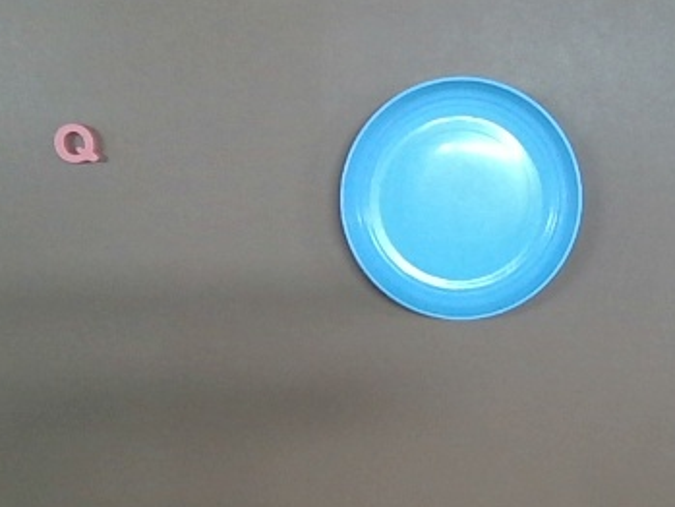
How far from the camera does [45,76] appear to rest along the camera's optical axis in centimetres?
66.1

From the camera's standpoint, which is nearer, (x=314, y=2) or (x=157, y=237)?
(x=314, y=2)

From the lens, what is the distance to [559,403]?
642mm

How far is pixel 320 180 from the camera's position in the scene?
2.109ft

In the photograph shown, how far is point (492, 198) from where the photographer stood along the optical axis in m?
0.621

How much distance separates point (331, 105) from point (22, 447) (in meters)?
0.415

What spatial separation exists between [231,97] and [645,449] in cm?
47.4

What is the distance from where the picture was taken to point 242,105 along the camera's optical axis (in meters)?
0.643

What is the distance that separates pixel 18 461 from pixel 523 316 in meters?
0.475

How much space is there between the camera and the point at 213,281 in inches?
26.20

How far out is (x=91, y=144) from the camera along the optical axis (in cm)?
66.0

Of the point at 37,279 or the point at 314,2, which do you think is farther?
the point at 37,279

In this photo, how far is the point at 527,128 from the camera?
1.989ft

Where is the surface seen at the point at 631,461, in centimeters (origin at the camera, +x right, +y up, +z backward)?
(26.6, -18.8, -64.0)

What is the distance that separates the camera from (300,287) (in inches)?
25.84

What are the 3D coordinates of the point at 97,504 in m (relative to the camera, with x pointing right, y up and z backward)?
(-0.218, -0.231, -0.705)

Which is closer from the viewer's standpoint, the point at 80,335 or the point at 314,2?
the point at 314,2

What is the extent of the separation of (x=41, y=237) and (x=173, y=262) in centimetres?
11.4

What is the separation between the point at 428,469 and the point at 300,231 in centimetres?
24.1

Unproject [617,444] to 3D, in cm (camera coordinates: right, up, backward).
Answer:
(25.2, -17.2, -64.0)

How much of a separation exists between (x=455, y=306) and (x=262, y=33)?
274mm
